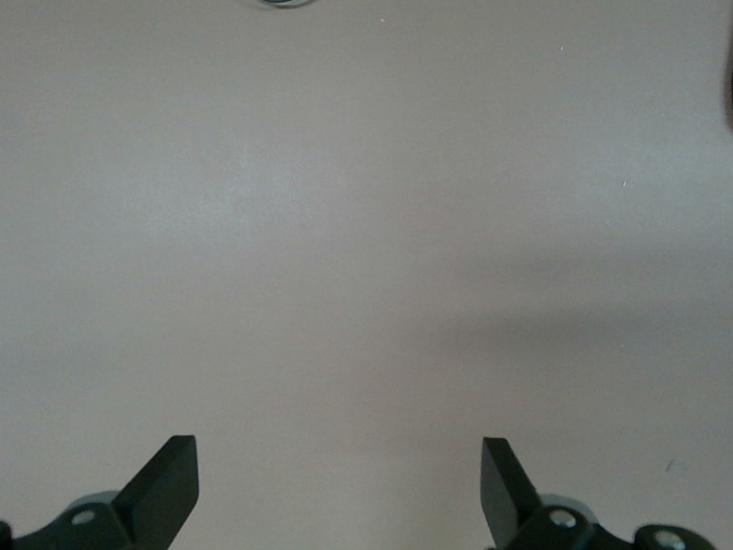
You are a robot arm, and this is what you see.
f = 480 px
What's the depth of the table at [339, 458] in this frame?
25.6 inches
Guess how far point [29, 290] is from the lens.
25.4 inches
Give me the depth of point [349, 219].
24.2 inches
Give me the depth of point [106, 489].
26.5 inches
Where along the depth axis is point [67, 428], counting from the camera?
26.2 inches
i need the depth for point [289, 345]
25.1 inches
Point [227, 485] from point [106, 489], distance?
6.9 inches
